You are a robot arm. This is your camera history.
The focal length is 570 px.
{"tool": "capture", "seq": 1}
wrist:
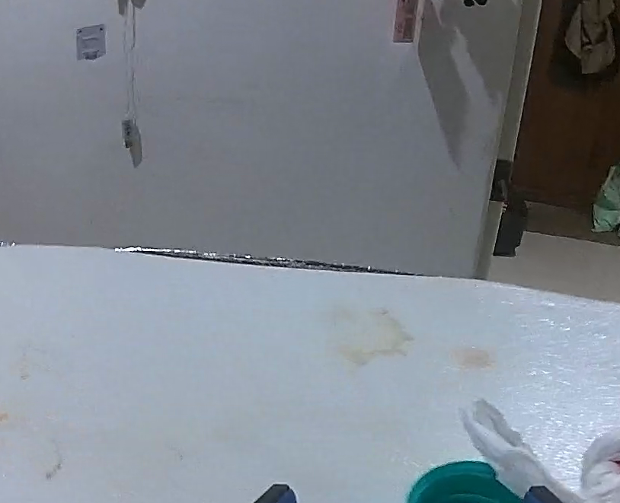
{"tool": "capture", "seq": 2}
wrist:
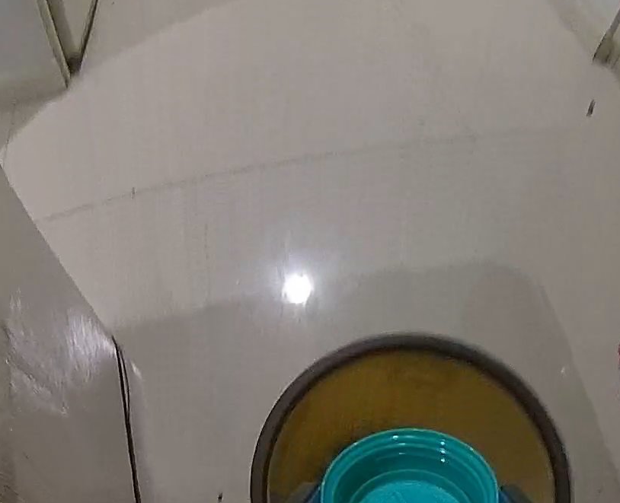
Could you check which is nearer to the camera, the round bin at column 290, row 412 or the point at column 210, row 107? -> round bin at column 290, row 412
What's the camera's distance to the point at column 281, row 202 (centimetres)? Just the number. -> 83.6
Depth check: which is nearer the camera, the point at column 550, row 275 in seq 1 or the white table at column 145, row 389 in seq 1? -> white table at column 145, row 389 in seq 1
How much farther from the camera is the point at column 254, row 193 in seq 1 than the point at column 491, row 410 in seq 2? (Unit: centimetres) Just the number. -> 45.5
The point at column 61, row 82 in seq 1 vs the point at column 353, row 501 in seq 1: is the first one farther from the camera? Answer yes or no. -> Yes
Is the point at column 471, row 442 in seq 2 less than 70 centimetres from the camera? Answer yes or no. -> Yes
